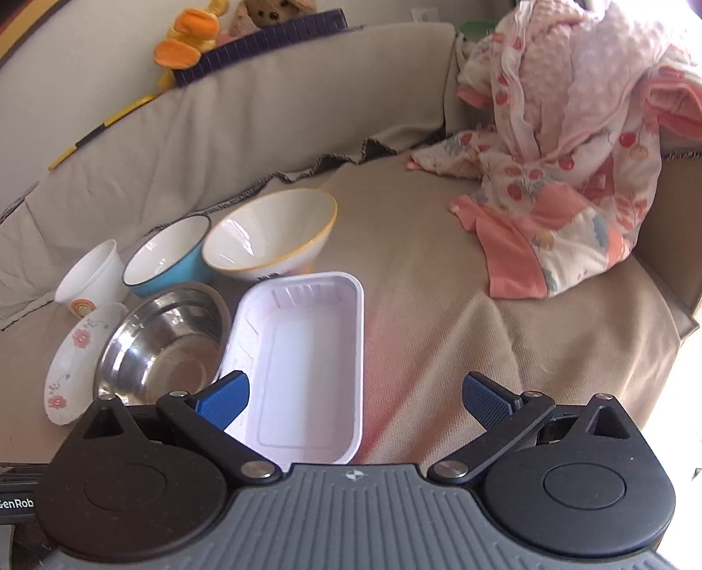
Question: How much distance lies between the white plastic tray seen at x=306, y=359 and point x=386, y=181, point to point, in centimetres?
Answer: 32.5 cm

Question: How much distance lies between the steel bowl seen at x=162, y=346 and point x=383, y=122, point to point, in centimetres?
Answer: 56.3 cm

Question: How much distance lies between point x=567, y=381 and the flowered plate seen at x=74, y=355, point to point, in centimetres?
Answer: 58.5 cm

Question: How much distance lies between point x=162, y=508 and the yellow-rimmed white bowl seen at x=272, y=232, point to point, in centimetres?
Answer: 38.2 cm

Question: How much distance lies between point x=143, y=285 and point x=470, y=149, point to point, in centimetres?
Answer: 46.6 cm

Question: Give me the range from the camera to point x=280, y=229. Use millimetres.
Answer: 399 mm

